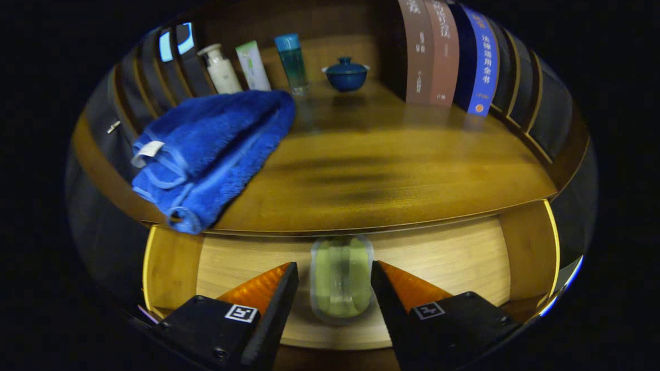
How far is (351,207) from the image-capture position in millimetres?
124

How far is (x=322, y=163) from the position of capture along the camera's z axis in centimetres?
15.7

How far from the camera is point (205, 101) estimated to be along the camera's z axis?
0.169 m

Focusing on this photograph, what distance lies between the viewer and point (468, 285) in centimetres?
10.1

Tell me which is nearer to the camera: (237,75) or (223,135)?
(223,135)

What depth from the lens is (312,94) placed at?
0.883 ft

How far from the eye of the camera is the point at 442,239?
5.08 inches

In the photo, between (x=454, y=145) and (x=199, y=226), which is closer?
(x=199, y=226)

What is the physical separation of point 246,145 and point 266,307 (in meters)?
0.147

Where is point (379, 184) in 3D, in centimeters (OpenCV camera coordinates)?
(3.7, -0.1, 13.3)

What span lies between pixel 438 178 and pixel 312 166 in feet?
0.345

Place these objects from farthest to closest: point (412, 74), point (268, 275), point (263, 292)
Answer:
point (412, 74) > point (268, 275) > point (263, 292)

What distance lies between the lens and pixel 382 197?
126mm

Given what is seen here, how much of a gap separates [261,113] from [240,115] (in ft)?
0.078

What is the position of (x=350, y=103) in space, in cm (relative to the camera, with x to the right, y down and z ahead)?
(2.7, -13.0, 23.0)

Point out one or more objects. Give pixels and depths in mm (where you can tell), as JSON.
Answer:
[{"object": "folded blue towel", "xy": [212, 146], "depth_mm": 118}, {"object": "blue-green tube", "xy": [292, 62], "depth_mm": 221}, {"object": "wooden countertop", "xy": [397, 169], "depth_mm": 141}, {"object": "blue lidded bowl", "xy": [345, 74], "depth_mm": 212}, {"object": "white bottle", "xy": [221, 69]}, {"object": "white-green tube", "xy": [253, 65], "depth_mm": 215}]

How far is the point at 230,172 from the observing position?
0.135 metres

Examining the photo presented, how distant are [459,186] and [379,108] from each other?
0.504 feet
